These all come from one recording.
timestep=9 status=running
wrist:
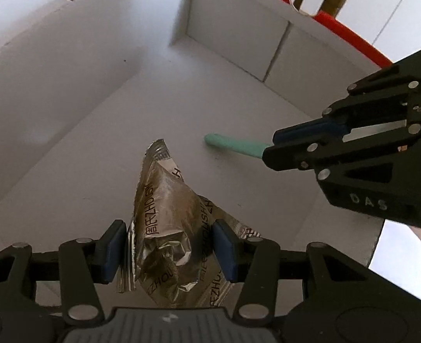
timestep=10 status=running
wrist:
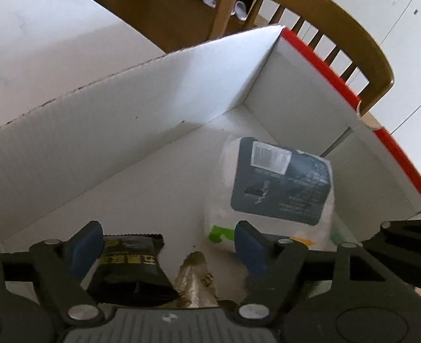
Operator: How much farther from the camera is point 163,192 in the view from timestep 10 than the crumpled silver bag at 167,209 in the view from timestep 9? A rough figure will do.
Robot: 113 millimeters
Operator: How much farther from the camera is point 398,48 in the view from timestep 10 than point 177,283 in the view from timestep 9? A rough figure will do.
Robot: 1151 millimeters
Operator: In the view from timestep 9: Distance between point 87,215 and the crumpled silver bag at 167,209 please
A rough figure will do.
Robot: 97 millimeters
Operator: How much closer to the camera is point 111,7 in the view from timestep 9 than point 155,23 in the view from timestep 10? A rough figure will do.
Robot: 1390 millimeters
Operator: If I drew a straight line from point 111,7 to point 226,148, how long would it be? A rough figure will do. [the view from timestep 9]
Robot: 135 millimeters
